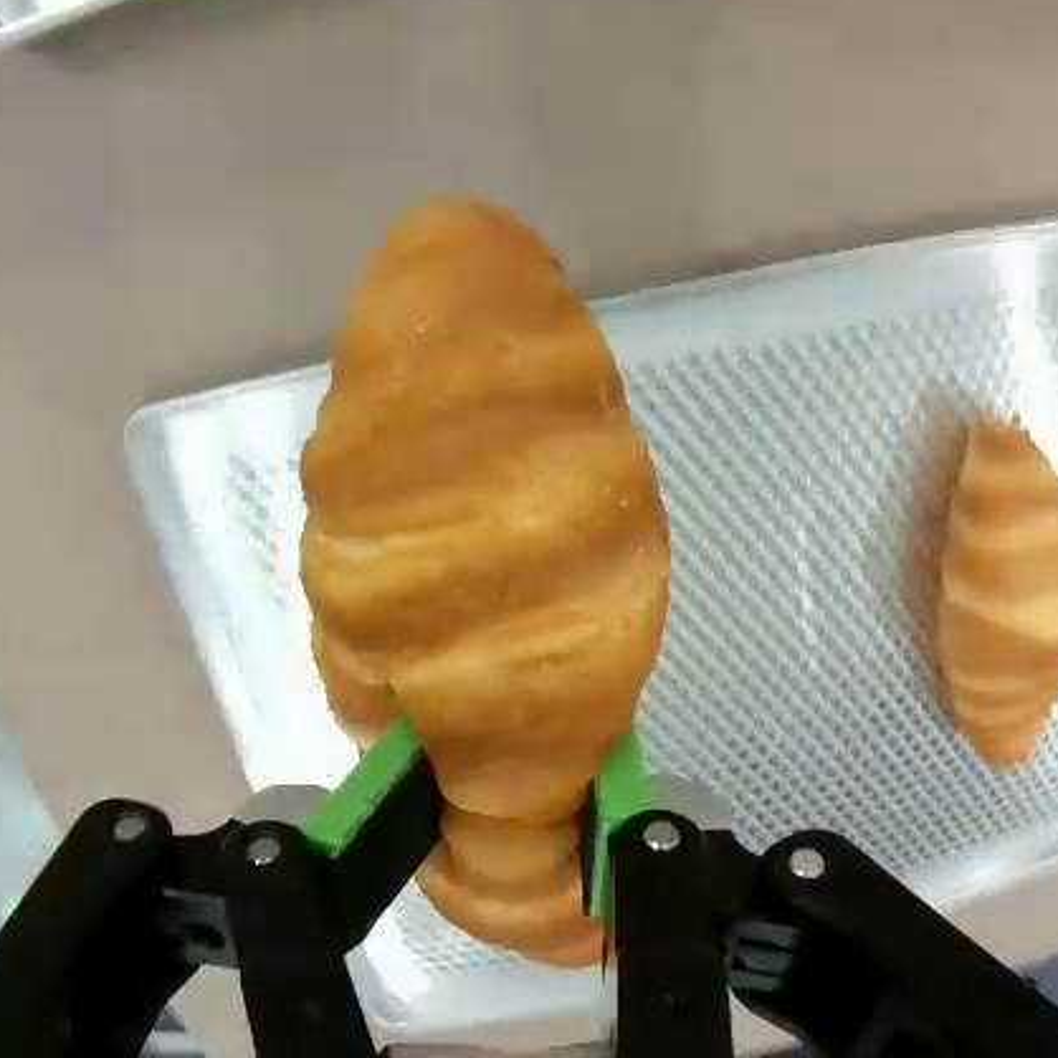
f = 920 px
> If this photo were printed and then turned round through a full circle, which side would the perforated tray at pixel (803, 398) be on, left or right?
[1] right
[2] left
1
> In a vertically flipped version of this photo, is the perforated tray at pixel (803, 398) on the right or left?
[1] right
[2] left
1
